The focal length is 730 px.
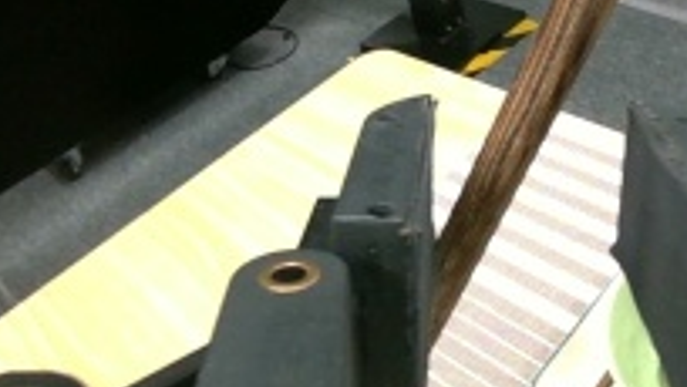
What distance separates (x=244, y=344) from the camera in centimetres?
6.5

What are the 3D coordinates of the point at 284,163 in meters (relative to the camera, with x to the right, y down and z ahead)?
(-0.043, -0.024, 0.579)

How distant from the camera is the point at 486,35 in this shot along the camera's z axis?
1657 mm

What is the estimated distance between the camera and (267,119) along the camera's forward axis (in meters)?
1.655

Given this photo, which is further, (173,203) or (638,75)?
(638,75)

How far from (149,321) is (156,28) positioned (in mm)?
1175

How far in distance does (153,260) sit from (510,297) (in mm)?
253

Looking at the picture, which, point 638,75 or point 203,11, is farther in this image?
point 203,11

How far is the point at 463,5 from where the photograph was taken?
1.682m

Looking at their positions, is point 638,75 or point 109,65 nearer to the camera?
point 638,75

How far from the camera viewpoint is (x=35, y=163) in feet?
5.063

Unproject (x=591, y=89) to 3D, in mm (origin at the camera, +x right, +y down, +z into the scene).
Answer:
(510, -213, 1444)

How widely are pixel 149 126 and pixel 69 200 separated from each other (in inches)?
9.52

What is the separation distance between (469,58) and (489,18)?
0.159 meters

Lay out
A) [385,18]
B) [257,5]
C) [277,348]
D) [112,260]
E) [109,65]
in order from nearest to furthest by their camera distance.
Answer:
[277,348]
[112,260]
[109,65]
[257,5]
[385,18]

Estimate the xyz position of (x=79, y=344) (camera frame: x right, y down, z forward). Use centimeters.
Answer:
(-16.2, 9.3, 50.5)

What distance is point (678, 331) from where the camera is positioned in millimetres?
79

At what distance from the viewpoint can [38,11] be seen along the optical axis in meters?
1.398

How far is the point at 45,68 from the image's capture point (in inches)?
57.36

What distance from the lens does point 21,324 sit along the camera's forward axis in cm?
53.3

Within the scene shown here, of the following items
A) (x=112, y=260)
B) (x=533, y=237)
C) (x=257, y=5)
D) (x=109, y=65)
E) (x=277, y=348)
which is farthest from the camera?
(x=257, y=5)

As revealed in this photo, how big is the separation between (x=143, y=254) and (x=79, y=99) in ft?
3.544

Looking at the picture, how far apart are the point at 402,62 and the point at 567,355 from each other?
332mm
